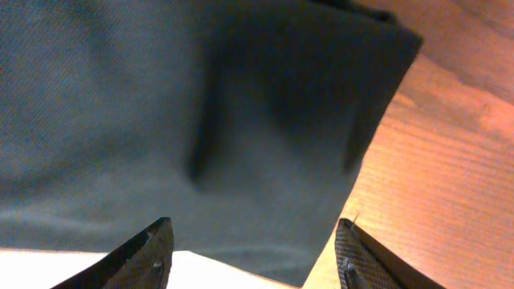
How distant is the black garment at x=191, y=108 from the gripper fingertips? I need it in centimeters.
7.6 cm.

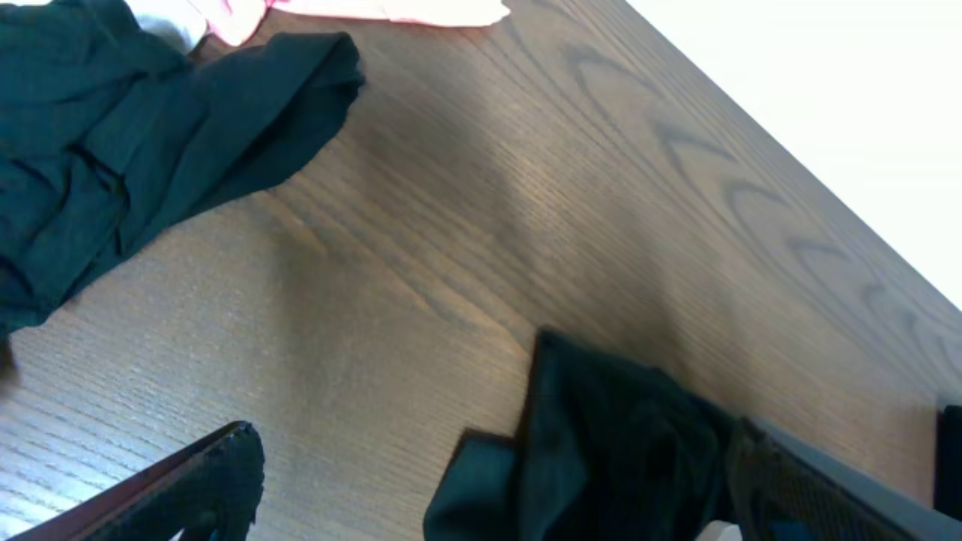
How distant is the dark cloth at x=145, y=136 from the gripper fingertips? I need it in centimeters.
21.0 cm.

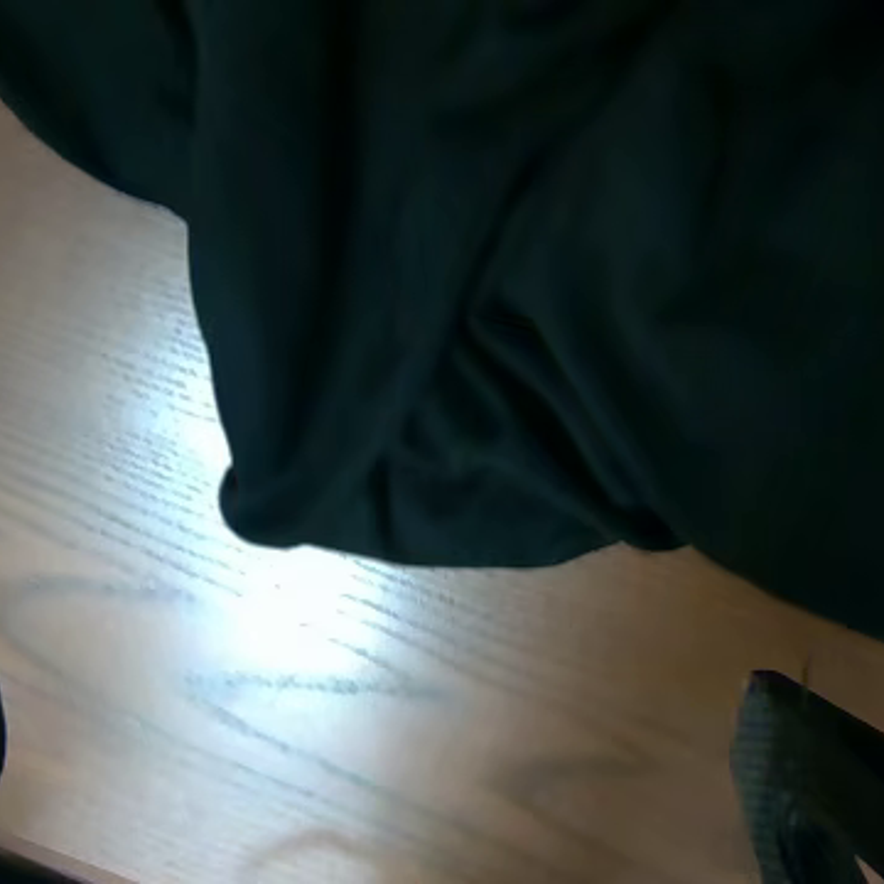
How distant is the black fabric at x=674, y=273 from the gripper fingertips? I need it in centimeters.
17.4 cm.

